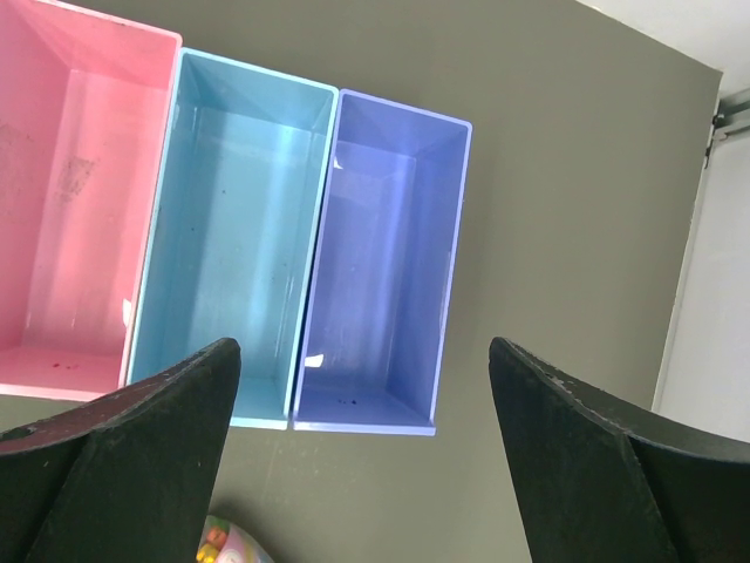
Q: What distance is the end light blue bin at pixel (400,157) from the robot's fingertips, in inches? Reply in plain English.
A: About 7.6in from the end light blue bin at pixel (400,157).
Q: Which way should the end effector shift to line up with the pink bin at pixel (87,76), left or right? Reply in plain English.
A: Confirmed: left.
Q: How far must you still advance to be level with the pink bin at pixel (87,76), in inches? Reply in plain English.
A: Approx. 7.0in.
